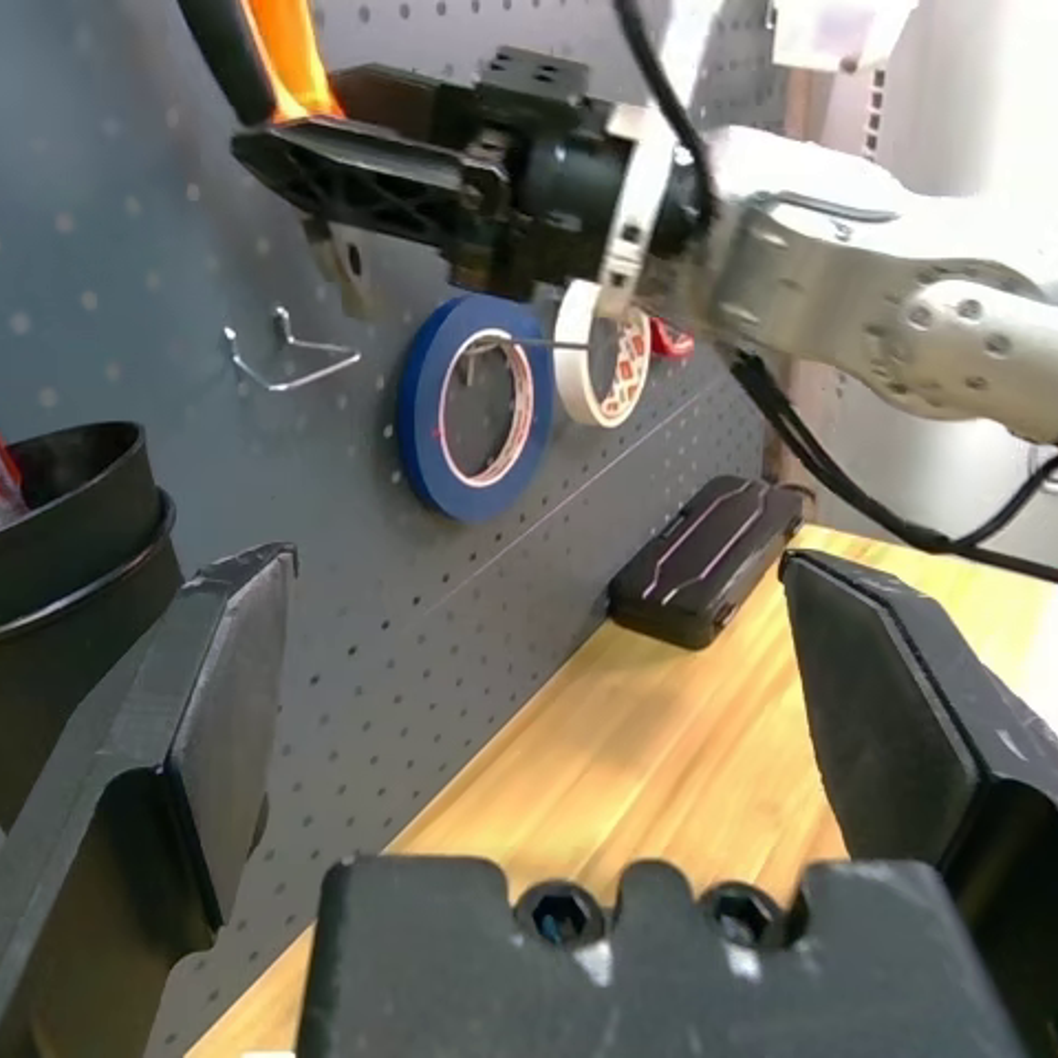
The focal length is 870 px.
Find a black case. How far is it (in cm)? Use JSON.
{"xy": [686, 583], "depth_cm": 62.5}
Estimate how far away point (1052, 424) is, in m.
0.250
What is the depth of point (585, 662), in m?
0.608
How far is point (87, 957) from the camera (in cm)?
7.2
